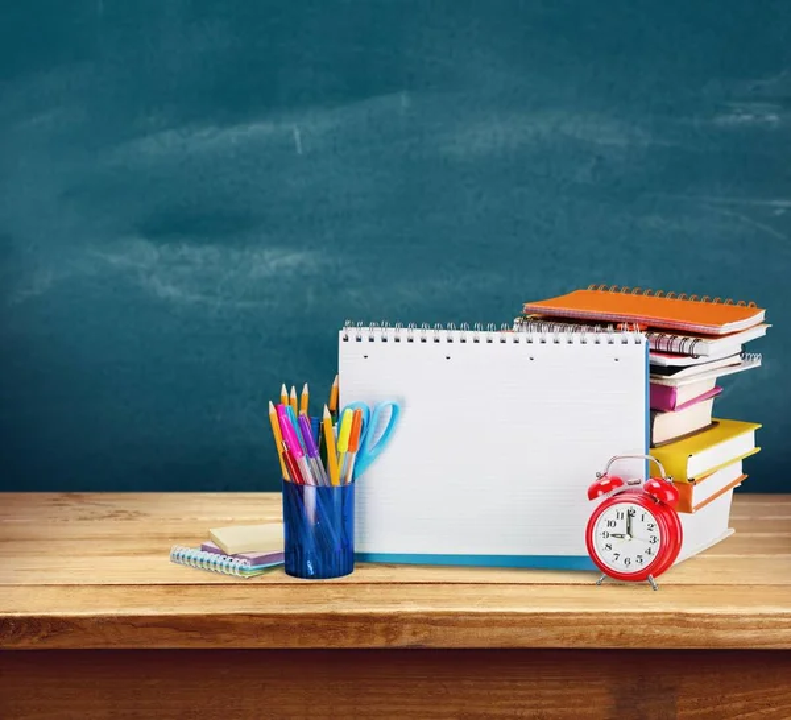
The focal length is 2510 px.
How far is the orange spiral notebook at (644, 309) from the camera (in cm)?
266.7
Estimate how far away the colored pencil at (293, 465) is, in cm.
250.8
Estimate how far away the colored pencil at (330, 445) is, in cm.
250.3
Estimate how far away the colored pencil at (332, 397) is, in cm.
258.1
